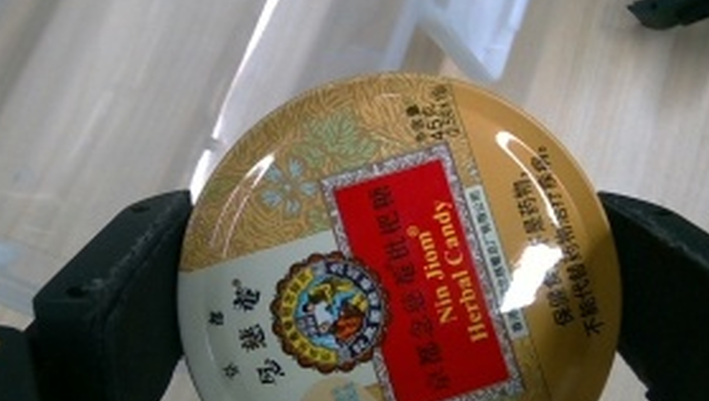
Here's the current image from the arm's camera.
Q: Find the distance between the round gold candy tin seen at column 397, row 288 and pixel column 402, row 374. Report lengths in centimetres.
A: approx. 1.3 centimetres
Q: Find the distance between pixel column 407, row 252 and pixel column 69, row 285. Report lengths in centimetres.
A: approx. 4.6 centimetres
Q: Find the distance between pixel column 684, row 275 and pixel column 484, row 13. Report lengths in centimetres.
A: approx. 14.3 centimetres
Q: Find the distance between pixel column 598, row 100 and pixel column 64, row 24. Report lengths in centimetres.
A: approx. 26.4 centimetres
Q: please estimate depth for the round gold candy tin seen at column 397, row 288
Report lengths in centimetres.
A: approx. 8.2 centimetres
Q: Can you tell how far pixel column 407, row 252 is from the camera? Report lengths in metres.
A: approx. 0.082 metres
